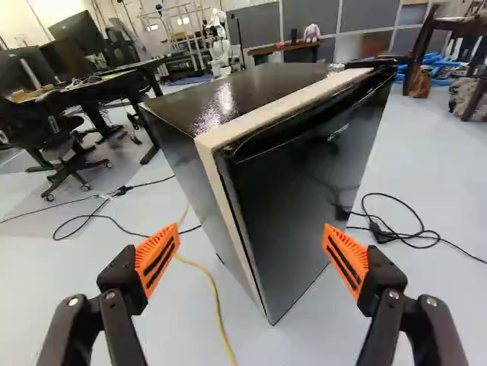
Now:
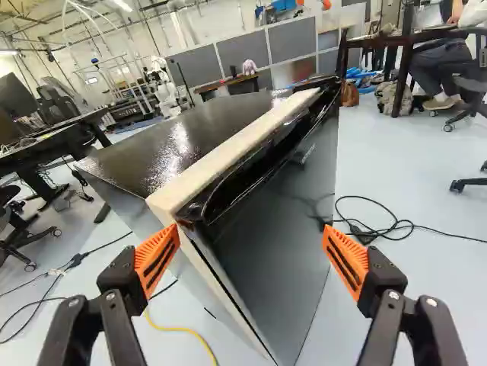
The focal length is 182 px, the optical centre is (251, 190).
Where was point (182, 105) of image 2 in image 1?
[233, 66]
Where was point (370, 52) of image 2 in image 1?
[460, 38]
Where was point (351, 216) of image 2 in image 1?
[374, 213]
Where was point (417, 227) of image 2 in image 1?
[442, 241]
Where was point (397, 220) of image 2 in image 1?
[423, 229]
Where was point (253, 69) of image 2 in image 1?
[316, 35]
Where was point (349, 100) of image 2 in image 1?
[418, 90]
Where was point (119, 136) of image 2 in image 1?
[169, 89]
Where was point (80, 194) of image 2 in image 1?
[131, 136]
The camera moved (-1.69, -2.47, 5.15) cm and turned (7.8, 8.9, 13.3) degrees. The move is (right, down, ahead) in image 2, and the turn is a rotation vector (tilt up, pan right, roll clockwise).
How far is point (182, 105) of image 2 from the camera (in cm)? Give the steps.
Same point in image 1: (233, 66)
Lens distortion: small
Corrected for the turn = (233, 66) rotated by (-7.8, -8.9, -13.3) degrees = (182, 105)
Parallax in x = 182 - 182 = 0 px, too small to triangulate
Estimated depth ~ 280.1 cm
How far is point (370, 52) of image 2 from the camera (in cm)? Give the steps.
Same point in image 1: (460, 38)
Lens distortion: too large to triangulate
Estimated depth ~ 358.7 cm
